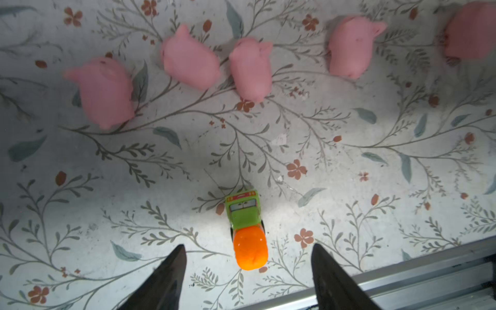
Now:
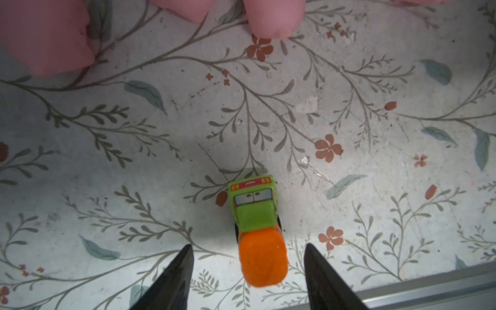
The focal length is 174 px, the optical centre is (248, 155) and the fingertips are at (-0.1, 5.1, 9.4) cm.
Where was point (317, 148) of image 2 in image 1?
[289, 169]
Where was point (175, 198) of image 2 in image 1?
[185, 209]
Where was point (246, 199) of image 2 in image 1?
[237, 207]
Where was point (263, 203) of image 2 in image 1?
[250, 209]
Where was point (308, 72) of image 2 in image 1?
[278, 118]
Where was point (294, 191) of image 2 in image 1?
[273, 201]
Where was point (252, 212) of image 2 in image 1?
[241, 215]
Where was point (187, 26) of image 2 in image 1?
[196, 91]
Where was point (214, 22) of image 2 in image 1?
[215, 89]
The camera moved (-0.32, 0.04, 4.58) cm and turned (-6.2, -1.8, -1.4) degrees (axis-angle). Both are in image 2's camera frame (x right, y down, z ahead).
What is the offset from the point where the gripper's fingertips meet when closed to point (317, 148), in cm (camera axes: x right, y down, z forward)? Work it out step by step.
Same point in image 1: (289, 169)
Lens distortion: small
With the camera's turn undone = (289, 169) rotated by (6.2, 1.8, 1.4) degrees = (295, 151)
Disparity in x = 295 - 317 = -22 px
Pixels from centre = 295 - 248 = 47 px
Depth = (focal length * move right - pixels from centre * move ahead) / disparity = (174 * (-0.32) - 47 * 4.58) / (-22) = (-55.68 - 215.26) / (-22) = -270.94 / (-22) = 12.3 cm
Right of the camera = (x - centre x) * depth / focal length = (317 - 248) * 12.3 / 174 = 4.9 cm
Down from the camera = (y - centre y) * depth / focal length = (148 - 155) * 12.3 / 174 = -0.5 cm
Offset = (right, down, depth) - fingertips = (4.9, -0.5, 12.3) - (-0.1, 5.1, 9.4) = (5.0, -5.6, 2.9) cm
Would closing now pinch that exact spot? no
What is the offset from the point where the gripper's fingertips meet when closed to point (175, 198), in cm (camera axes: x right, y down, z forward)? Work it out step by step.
Same point in image 1: (185, 209)
Lens distortion: small
With the camera's turn undone = (185, 209) rotated by (6.2, 1.8, 1.4) degrees = (192, 187)
Disparity in x = 192 - 175 = 17 px
Pixels from centre = 192 - 248 = -56 px
Depth = (focal length * move right - pixels from centre * move ahead) / disparity = (174 * (-0.32) - (-56) * 4.58) / 17 = (-55.68 - (-256.48)) / 17 = 200.8 / 17 = 11.8 cm
Right of the camera = (x - centre x) * depth / focal length = (175 - 248) * 11.8 / 174 = -5.0 cm
Down from the camera = (y - centre y) * depth / focal length = (198 - 155) * 11.8 / 174 = 2.9 cm
Offset = (right, down, depth) - fingertips = (-5.0, 2.9, 11.8) - (-0.1, 5.1, 9.4) = (-4.9, -2.2, 2.4) cm
Would closing now pinch that exact spot? no
